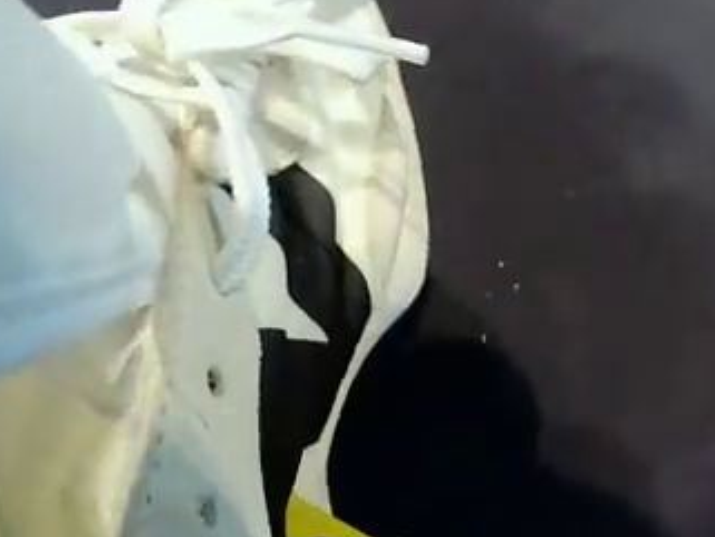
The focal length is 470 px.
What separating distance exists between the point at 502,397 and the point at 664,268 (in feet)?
0.34

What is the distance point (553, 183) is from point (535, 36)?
87 mm

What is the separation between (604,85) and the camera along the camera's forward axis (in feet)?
0.69

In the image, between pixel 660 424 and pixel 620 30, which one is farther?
pixel 620 30

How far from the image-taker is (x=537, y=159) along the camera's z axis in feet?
0.68

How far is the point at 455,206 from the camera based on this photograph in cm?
20.5

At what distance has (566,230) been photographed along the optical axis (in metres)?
0.20

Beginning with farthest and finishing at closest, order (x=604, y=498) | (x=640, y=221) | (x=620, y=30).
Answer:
(x=620, y=30), (x=640, y=221), (x=604, y=498)

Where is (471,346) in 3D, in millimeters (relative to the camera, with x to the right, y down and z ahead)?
(48, 32, 192)

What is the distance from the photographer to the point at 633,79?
0.21m

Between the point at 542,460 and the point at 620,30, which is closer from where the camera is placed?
the point at 542,460

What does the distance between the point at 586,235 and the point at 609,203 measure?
0.070 feet

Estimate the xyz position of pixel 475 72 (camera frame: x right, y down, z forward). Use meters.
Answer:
(0.062, -0.098, 0.218)

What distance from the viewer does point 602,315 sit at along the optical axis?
0.619ft

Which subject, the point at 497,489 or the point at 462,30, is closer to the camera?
the point at 497,489

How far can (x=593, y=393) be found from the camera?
18.2 centimetres

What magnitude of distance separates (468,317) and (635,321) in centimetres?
8.1

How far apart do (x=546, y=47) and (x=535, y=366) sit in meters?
0.16

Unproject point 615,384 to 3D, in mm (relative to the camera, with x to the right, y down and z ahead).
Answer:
(117, 46, 182)

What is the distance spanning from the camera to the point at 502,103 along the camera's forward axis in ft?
0.70

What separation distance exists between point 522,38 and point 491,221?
10.8cm

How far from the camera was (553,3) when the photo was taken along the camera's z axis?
0.734 feet

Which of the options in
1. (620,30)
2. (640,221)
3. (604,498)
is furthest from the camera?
(620,30)
